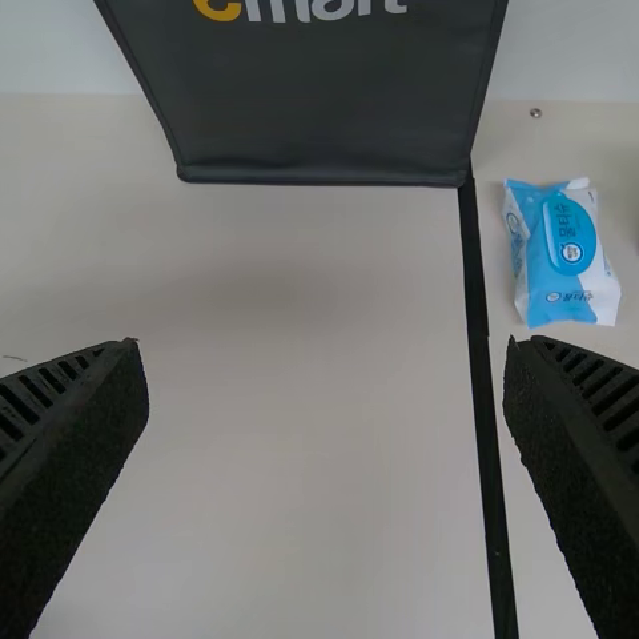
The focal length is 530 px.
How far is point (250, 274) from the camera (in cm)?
49.1
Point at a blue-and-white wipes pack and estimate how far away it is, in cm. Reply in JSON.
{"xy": [567, 280], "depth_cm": 44.1}
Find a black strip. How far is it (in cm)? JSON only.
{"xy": [502, 593], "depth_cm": 38.4}
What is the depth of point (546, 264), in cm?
44.3
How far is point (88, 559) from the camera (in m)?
0.388
